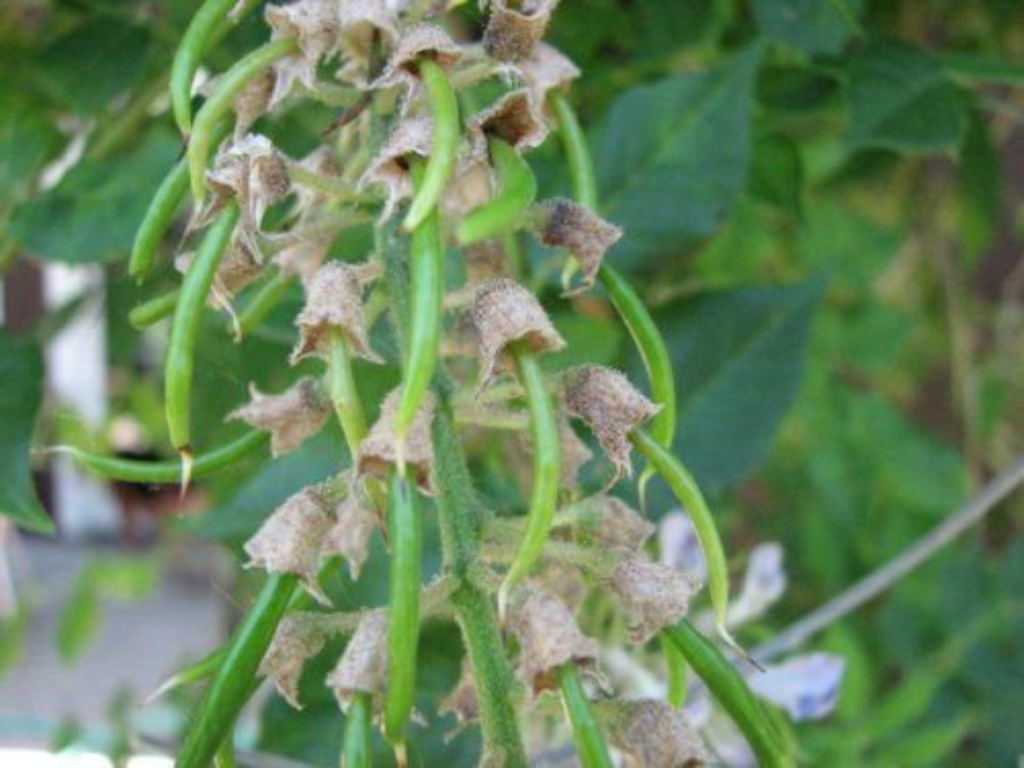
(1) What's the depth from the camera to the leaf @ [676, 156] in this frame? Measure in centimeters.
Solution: Estimated at 27.7 centimeters.
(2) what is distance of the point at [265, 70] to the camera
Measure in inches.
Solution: Close to 7.2 inches.
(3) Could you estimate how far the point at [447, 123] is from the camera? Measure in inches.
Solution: The depth is 6.7 inches.
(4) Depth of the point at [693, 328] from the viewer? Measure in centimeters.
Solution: I'd say 27.6 centimeters.
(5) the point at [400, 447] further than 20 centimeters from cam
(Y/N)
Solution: N
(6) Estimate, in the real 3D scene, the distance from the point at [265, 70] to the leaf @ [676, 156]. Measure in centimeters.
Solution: Roughly 10.4 centimeters.
